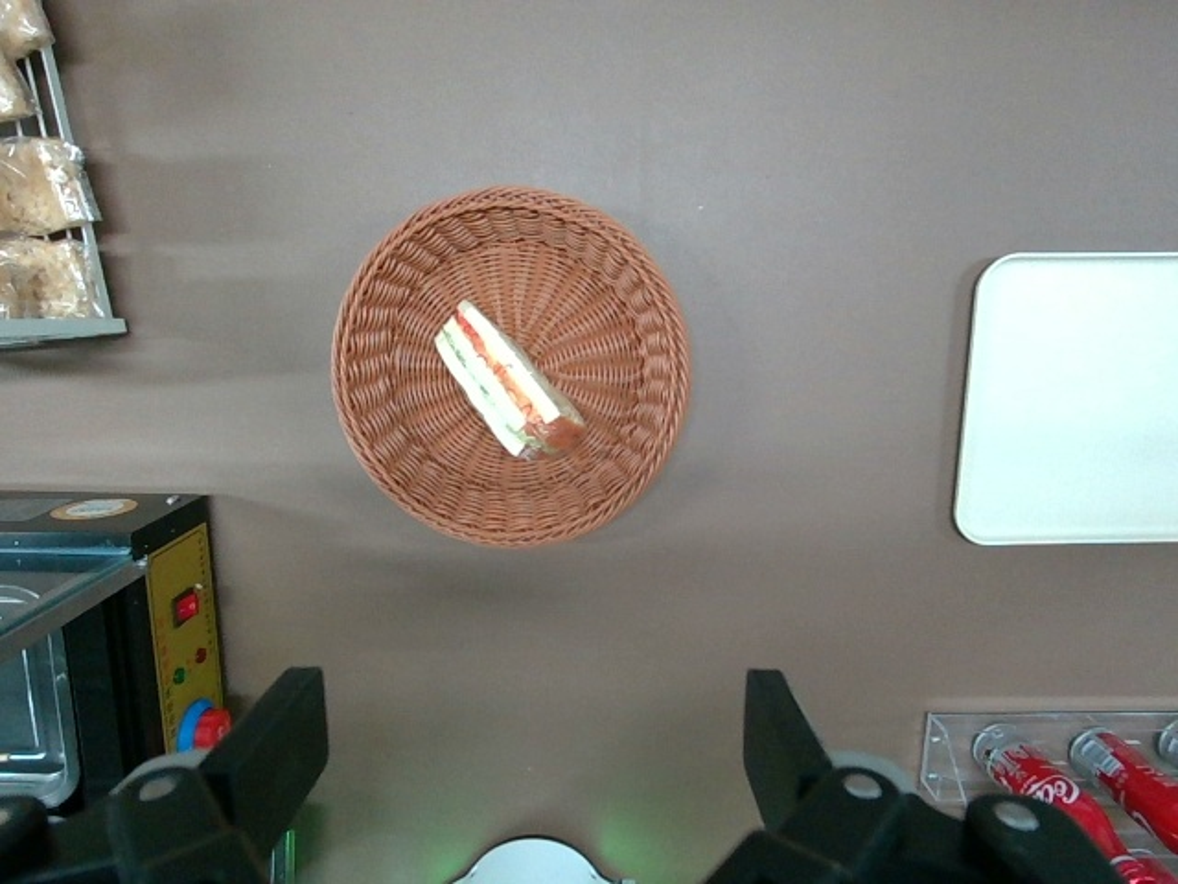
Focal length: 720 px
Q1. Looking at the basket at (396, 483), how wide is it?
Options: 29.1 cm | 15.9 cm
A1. 29.1 cm

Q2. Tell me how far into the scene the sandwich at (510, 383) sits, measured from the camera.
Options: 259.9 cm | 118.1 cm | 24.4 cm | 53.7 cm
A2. 53.7 cm

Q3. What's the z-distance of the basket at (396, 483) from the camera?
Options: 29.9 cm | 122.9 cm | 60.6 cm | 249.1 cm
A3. 60.6 cm

